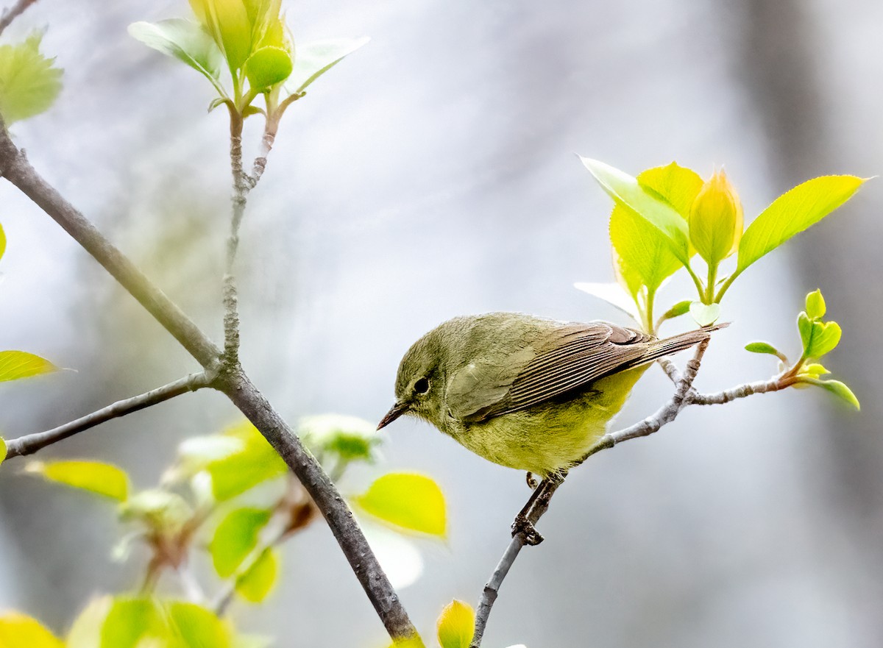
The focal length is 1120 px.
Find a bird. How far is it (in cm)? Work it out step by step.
Location: (525, 384)
Opposite edges: (396, 397), (721, 326)
Span in pixels = sqrt((721 - 396)^2 + (397 - 326)^2) = 333 px
Real span ≈ 10.5 cm
Depth = focal length * real span / span in pixels = 1120 * 10.5 / 333 = 35.3 cm
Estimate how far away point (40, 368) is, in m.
0.221
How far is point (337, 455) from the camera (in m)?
0.248
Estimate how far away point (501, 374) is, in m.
0.362
